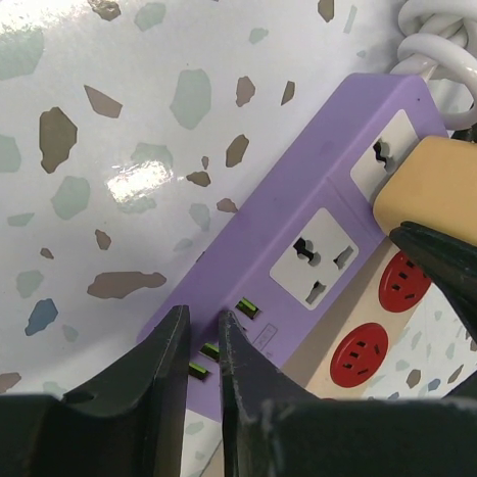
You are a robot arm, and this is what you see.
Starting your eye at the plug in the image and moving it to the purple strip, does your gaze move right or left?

Left

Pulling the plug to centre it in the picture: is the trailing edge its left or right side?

Right

